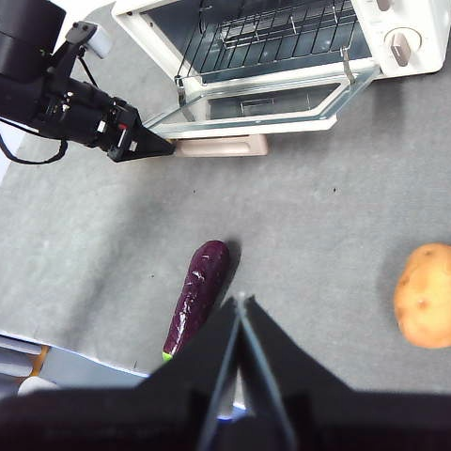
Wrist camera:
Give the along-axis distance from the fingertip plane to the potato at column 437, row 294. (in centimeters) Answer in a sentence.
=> The forward offset of the potato at column 437, row 294 from the gripper's fingertips along the approach axis is 18.7 cm.
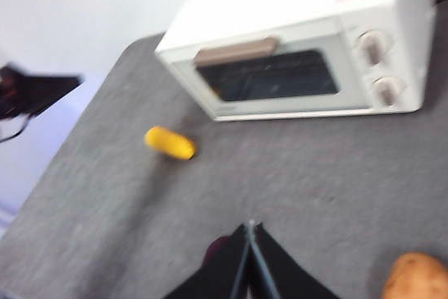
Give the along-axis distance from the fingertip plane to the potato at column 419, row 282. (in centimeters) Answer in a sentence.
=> The forward offset of the potato at column 419, row 282 from the gripper's fingertips along the approach axis is 18.0 cm.
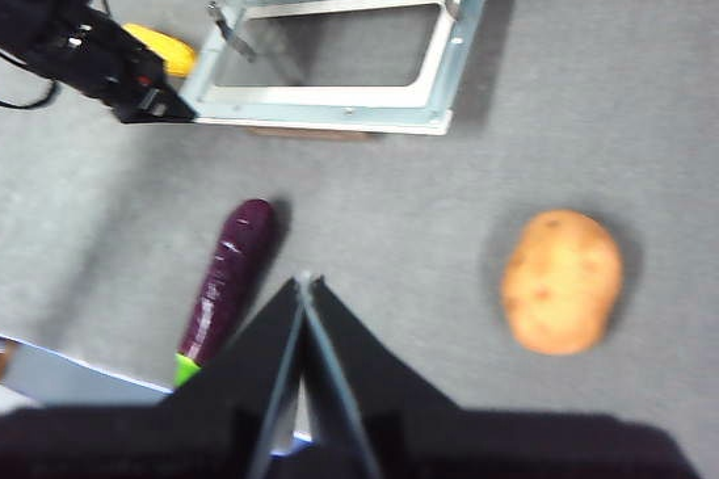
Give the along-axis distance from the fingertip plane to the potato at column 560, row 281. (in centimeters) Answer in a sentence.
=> The forward offset of the potato at column 560, row 281 from the gripper's fingertips along the approach axis is 19.0 cm.
